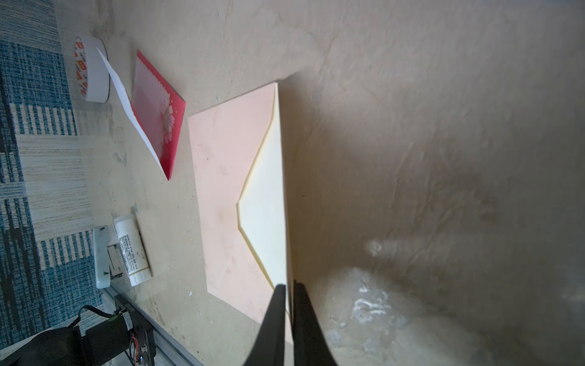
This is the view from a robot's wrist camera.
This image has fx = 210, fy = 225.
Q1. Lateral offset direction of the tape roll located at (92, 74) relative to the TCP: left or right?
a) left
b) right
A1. a

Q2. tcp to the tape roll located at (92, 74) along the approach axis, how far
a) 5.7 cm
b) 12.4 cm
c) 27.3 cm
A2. c

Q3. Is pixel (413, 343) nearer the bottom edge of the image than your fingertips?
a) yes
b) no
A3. a

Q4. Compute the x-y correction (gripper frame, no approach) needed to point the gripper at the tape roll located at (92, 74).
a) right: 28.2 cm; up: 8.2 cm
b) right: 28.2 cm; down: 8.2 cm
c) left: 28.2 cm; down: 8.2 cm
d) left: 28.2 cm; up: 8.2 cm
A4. d

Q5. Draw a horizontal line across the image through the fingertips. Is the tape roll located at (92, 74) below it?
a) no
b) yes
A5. a

